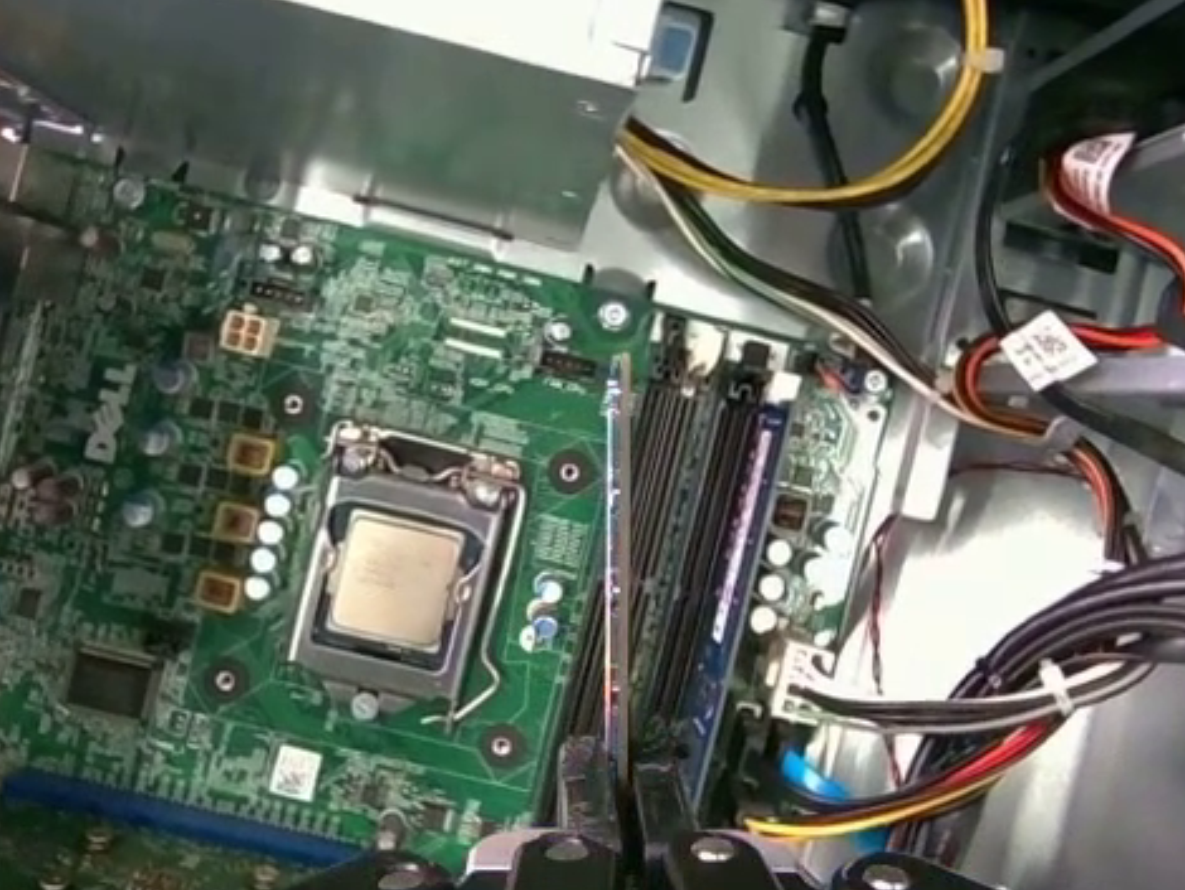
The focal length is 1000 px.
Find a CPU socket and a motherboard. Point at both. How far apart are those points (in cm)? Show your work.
CPU socket: at (419, 515), depth: about 26.0 cm
Motherboard: at (255, 629), depth: about 26.4 cm
Gap in the image plane: about 5.4 cm
Depth gap = 26.4 - 26.0 = 0.4 cm
Total distance = sqrt(gap in the image plane^2 + depth gap^2) = sqrt(5.4^2 + 0.4^2) = 5.4 cm
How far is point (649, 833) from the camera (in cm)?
11.5
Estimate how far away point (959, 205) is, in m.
0.28
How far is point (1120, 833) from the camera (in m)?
0.29
